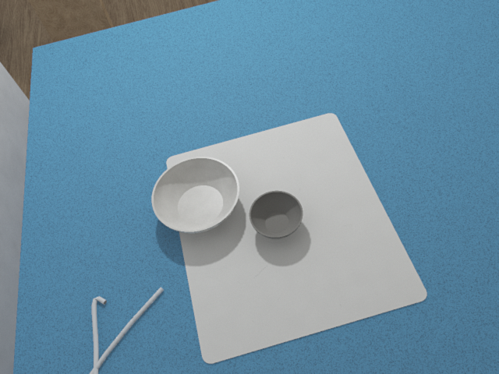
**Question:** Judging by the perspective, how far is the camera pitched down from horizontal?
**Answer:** 56 degrees.

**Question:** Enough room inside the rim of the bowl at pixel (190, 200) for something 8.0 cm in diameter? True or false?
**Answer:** True.

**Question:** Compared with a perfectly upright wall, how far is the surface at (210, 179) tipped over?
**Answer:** 49 degrees.

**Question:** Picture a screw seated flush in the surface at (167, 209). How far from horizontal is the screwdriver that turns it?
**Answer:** 44 degrees.

